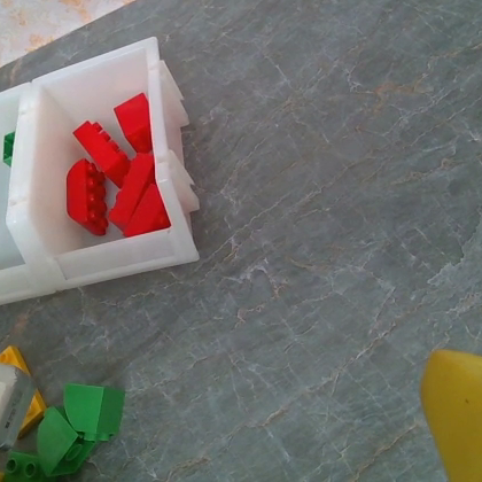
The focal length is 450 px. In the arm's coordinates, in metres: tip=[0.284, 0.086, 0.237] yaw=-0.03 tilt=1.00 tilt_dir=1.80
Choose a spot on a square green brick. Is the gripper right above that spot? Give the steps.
Square green brick: at (93, 407)
Spot straight below the gripper: (326, 419)
Offset right in the picture ≈ -0.148 m
Offset up in the picture ≈ 0.008 m
Picture right, in the arm's axes = (cos(yaw), sin(yaw)) = (cos(-0.03), sin(-0.03)) = (1.000, -0.030)
Picture up, in the arm's axes = (-sin(yaw), cos(yaw)) = (0.030, 1.000)
Move = offset right · picture right + offset up · picture up = -0.148 · (1.000, -0.030) + 0.008 · (0.030, 1.000) = (-0.148, 0.012) m
New position = tip + move = (0.284, 0.086) + (-0.148, 0.012) = (0.136, 0.098) m
Distance to move = √((-0.148)² + 0.012²) = 0.148 m
Lined up (within 0.02 m)? 0.148 ≥ 0.02, so no
